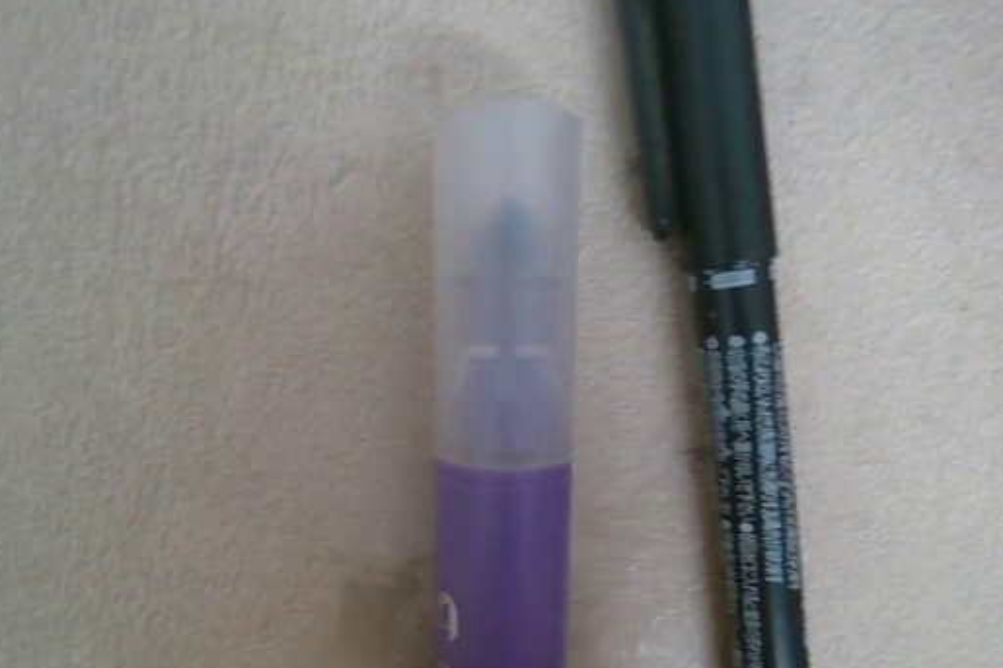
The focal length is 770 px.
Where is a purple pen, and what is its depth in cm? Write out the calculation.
Position in the image: (509, 154)
Edge pixels: (437, 506), (569, 506)
Apparent size = 569 - 437 = 132 px
Actual size ≈ 1.4 cm
Distance from the camera = focal length × actual size / apparent size = 770 × 1.4 / 132 = 8.2 cm
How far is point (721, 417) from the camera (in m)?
0.087
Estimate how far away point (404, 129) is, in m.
0.081
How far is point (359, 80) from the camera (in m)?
0.080
